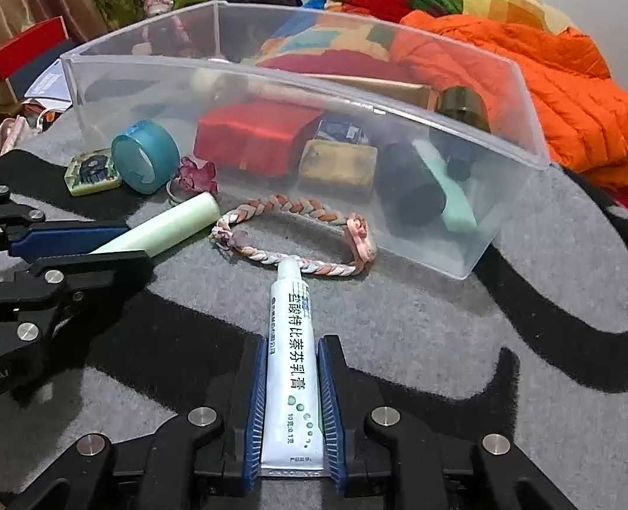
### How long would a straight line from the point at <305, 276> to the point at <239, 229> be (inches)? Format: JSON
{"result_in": 1.7}

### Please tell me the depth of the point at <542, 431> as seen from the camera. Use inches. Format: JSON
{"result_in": 4.5}

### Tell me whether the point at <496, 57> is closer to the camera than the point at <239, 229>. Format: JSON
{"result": false}

